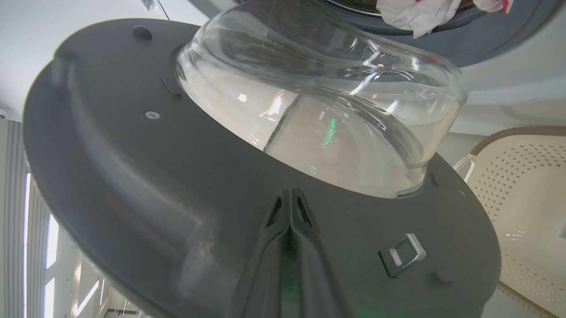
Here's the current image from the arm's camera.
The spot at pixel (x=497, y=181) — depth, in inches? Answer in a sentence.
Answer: Along the camera's viewing axis, the spot at pixel (x=497, y=181) is 15.9 in out.
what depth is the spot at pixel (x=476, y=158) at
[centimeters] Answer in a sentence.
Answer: The spot at pixel (x=476, y=158) is at a depth of 37.8 cm.
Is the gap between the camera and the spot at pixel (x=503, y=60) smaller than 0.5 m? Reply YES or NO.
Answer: YES
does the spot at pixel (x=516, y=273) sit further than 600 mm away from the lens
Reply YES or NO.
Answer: NO
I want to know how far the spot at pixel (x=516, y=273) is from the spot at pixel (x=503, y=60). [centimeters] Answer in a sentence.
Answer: Between the spot at pixel (x=516, y=273) and the spot at pixel (x=503, y=60), the distance is 34.0 cm.
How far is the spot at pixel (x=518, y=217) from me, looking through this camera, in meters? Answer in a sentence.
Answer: The spot at pixel (x=518, y=217) has a depth from the camera of 0.402 m.
